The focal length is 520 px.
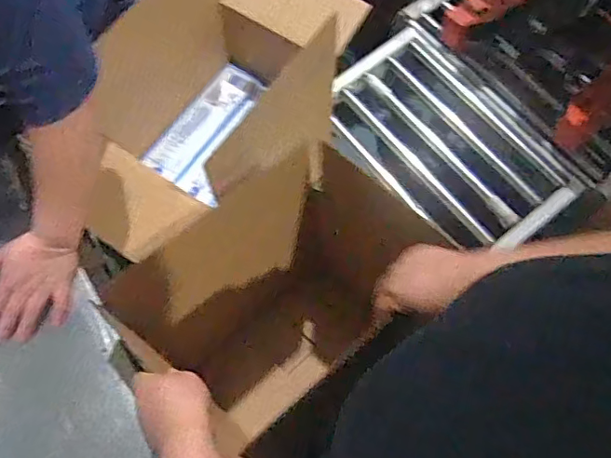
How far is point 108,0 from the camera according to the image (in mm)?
755

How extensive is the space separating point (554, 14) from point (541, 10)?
0.110 ft

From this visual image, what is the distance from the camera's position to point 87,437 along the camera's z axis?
0.67 meters

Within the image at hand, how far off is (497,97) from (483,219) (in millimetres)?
333

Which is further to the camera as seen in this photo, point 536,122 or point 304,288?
point 536,122

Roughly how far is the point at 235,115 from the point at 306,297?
39.1cm

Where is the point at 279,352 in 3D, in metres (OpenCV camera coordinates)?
(-0.049, 0.237, 1.010)

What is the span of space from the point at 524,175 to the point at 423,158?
0.764 ft

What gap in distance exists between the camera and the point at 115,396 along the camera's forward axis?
2.234 ft

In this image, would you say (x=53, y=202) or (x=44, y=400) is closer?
(x=44, y=400)

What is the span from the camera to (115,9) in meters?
0.77

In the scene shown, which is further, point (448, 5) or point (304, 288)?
point (448, 5)

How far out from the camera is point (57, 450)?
2.167ft

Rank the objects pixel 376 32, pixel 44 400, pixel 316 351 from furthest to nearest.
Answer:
pixel 376 32, pixel 316 351, pixel 44 400

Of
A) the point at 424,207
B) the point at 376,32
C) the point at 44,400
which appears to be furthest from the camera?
the point at 376,32

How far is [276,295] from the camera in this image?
3.363 feet

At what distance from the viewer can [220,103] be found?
105.6 cm

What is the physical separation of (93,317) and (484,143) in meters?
0.94

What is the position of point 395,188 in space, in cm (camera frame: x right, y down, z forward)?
(20.7, -9.3, 119.8)

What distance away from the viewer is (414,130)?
4.139 feet

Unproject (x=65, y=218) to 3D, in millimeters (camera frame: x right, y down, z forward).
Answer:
(-337, -15, 750)

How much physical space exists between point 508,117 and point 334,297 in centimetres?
63.1

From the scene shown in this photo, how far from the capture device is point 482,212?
1.17 metres
